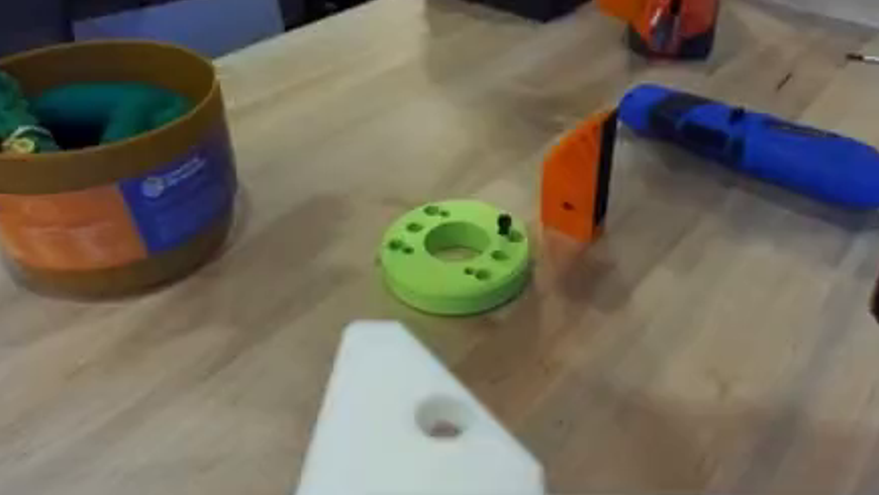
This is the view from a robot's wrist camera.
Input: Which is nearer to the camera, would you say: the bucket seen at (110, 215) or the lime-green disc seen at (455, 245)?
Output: The bucket.
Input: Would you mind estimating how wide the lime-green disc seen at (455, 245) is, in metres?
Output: ~0.08 metres.
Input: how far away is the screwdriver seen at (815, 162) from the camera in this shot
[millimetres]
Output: ~491 millimetres.
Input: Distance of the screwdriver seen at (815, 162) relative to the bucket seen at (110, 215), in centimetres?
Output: ~42 centimetres.
